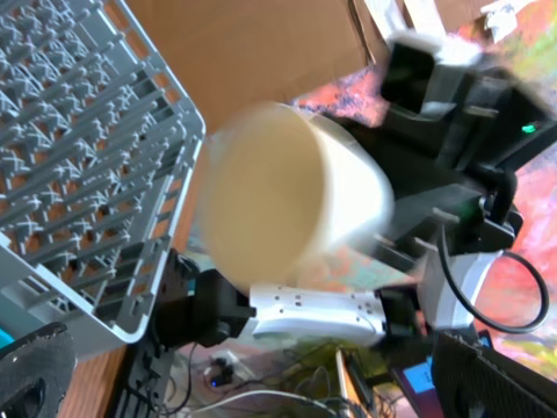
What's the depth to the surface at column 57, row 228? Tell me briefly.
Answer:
The distance between the lens and the surface at column 57, row 228 is 0.428 metres.
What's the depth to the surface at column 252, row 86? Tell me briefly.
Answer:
The distance between the lens and the surface at column 252, row 86 is 0.852 metres.
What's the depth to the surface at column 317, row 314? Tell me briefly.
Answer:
The distance between the lens and the surface at column 317, row 314 is 0.479 metres.
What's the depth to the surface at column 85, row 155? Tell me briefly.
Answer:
The distance between the lens and the surface at column 85, row 155 is 0.507 metres.
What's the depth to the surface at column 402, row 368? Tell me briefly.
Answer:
The distance between the lens and the surface at column 402, row 368 is 0.498 metres.
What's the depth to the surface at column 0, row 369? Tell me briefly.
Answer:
The distance between the lens and the surface at column 0, row 369 is 0.066 metres.
